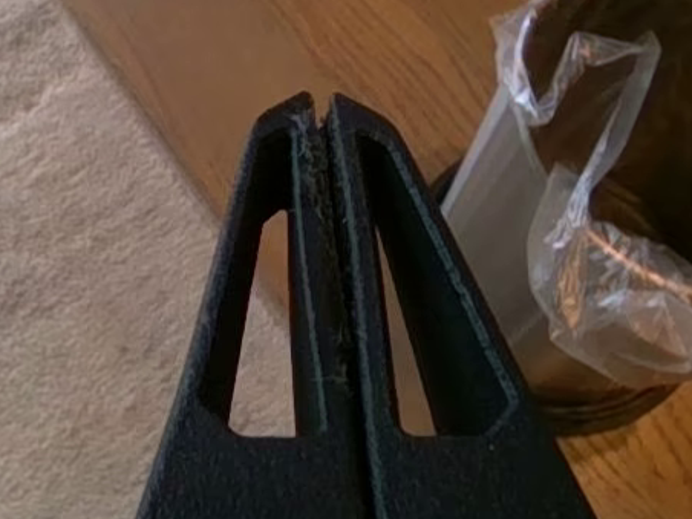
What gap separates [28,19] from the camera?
2.718 ft

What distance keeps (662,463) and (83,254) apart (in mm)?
459

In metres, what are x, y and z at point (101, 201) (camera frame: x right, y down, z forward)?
(-0.197, -0.046, 0.781)

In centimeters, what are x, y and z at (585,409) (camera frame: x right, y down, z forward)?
(17.1, 10.8, 75.5)

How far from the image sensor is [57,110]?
0.803 meters

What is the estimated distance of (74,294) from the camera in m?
0.755

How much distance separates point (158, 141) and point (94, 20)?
13.3 cm

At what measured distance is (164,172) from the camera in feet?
2.612

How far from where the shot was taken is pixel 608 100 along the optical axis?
1.575 feet

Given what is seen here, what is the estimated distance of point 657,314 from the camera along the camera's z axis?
1.405 feet

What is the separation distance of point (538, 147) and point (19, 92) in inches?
19.29

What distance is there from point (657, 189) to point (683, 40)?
0.449 ft

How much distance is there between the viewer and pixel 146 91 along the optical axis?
822 mm

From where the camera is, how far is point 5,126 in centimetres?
79.5

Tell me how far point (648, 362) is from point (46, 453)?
0.457m

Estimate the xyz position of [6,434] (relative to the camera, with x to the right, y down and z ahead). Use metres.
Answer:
(-0.250, 0.129, 0.718)

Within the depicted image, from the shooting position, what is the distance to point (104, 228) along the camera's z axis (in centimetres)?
77.5
